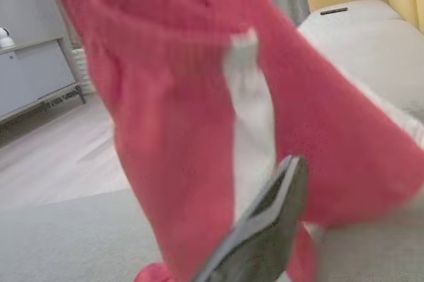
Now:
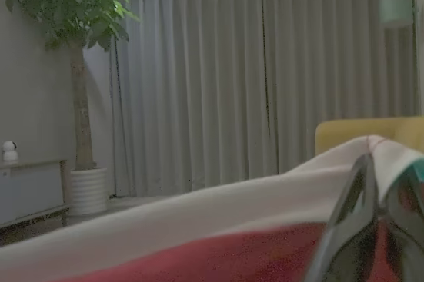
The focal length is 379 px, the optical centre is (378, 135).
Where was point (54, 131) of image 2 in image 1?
[37, 12]
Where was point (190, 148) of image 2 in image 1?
hidden
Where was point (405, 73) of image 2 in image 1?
out of view
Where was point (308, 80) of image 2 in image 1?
out of view
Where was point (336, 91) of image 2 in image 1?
out of view
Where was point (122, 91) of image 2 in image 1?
out of view
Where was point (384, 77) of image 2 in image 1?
out of view
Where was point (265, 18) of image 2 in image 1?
out of view
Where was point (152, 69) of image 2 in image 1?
out of view
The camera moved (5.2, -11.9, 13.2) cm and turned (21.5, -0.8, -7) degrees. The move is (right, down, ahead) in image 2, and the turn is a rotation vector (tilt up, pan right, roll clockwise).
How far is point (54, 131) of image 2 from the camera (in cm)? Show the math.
In image 1: (37, 12)
Lens distortion: too large to triangulate
Depth ≈ 304.8 cm
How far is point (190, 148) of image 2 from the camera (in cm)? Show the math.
In image 1: hidden, so can't triangulate
Depth ≈ 379.2 cm
